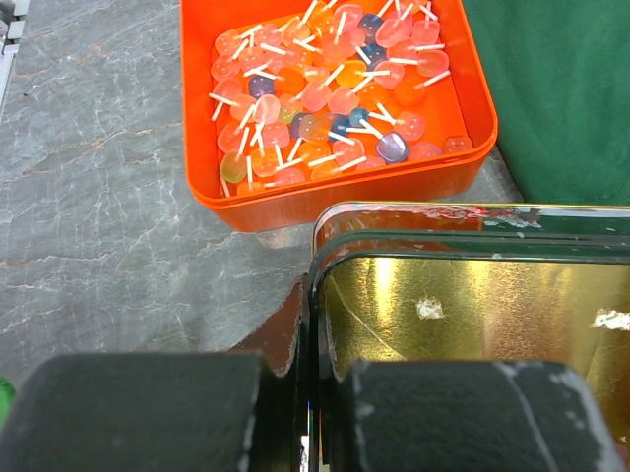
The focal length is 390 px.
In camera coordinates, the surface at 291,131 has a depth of 288 millimetres.
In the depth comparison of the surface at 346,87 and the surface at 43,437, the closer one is the surface at 43,437.
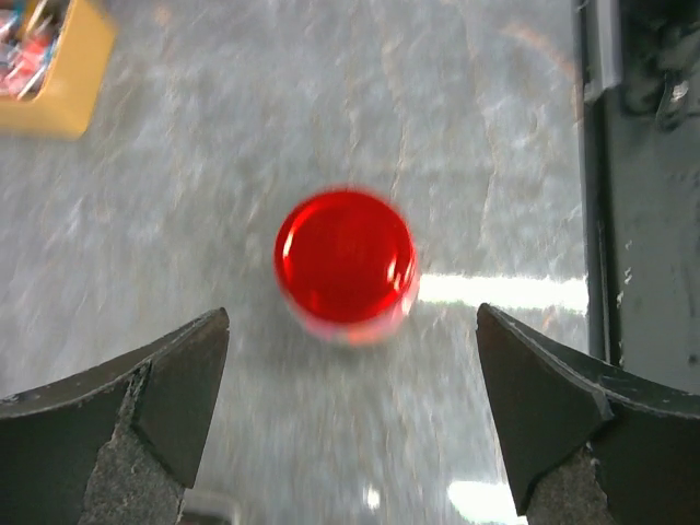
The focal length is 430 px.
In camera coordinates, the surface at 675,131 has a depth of 324 millimetres.
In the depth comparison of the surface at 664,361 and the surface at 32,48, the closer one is the surface at 664,361.
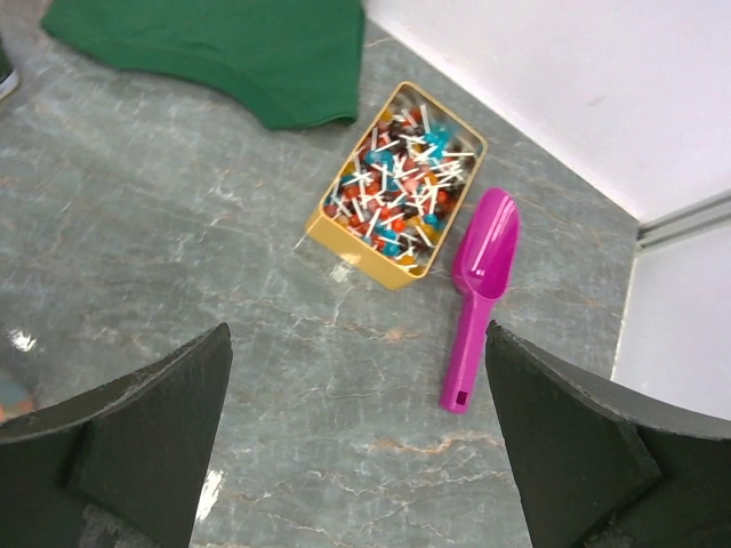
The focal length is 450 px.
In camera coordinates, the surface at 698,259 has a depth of 545 millimetres.
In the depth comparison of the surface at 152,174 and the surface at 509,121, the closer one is the surface at 152,174.
